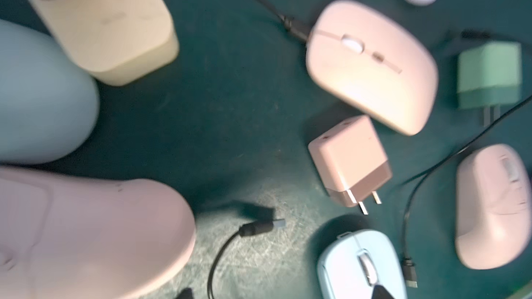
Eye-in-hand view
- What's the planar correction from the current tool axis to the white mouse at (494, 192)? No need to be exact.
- right by 18 centimeters; down by 3 centimeters
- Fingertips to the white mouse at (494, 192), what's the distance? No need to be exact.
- 21 centimeters
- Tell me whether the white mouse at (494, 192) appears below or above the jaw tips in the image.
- above
